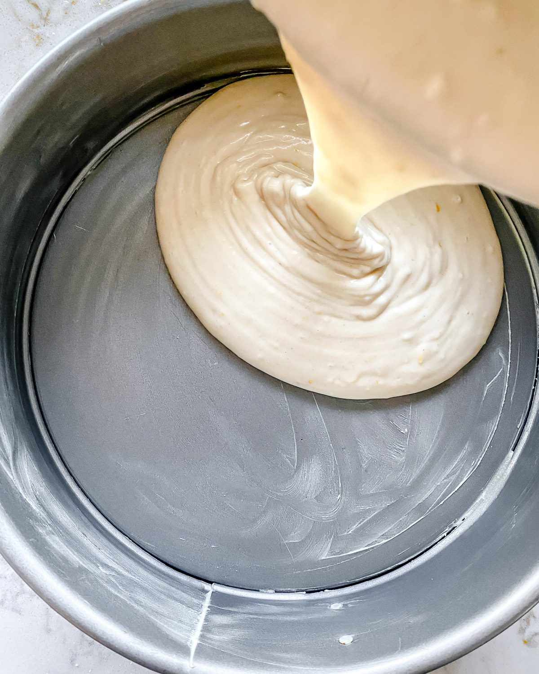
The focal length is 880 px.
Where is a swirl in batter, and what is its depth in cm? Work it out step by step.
Location: (315, 263)
Opposite edges: (164, 158), (476, 352)
Apparent span = √((476 - 164)² + (352 - 158)²) = 367 px
True span ≈ 16.5 cm
Depth = focal length × true span / apparent span = 880 × 16.5 / 367 = 39.6 cm
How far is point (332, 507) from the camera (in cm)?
39.9
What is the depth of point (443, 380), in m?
0.406
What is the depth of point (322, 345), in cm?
39.1
